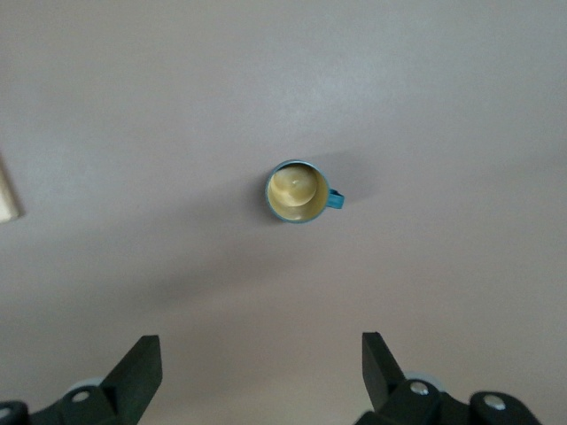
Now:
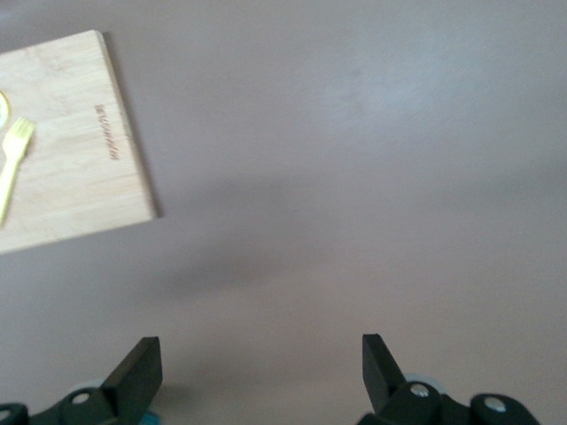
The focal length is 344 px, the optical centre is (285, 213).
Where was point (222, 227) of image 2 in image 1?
[79, 223]
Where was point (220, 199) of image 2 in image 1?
[74, 199]
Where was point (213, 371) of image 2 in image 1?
[86, 348]
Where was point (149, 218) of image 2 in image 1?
[9, 216]
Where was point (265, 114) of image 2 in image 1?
[104, 127]
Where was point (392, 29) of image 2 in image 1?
[199, 57]
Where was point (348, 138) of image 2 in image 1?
[174, 145]
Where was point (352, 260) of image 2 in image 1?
[190, 246]
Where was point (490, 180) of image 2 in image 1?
[293, 175]
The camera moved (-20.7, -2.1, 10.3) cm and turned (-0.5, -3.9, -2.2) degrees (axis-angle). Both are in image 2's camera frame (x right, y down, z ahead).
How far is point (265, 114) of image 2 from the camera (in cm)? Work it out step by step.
Match in image 1: (104, 127)
Lens distortion: small
With the camera's turn undone = (104, 127) rotated by (0.5, 3.9, 2.2) degrees = (136, 120)
Parallax in x = 136 − 265 = -129 px
Pixels from centre = 136 − 285 = -149 px
Depth = (focal length × move right − pixels from centre × move ahead) / parallax = (344 × (-20.7) − (-149) × 10.3) / (-129) = (-7120.8 − (-1534.7)) / (-129) = -5586.1 / (-129) = 43.3 cm
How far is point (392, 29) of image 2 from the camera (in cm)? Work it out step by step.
Match in image 1: (199, 57)
Lens distortion: small
With the camera's turn undone = (199, 57) rotated by (0.5, 3.9, 2.2) degrees = (229, 53)
Parallax in x = 229 − 392 = -163 px
Pixels from centre = 229 − 285 = -56 px
Depth = (focal length × move right − pixels from centre × move ahead) / parallax = (344 × (-20.7) − (-56) × 10.3) / (-163) = (-7120.8 − (-576.8)) / (-163) = -6544 / (-163) = 40.1 cm
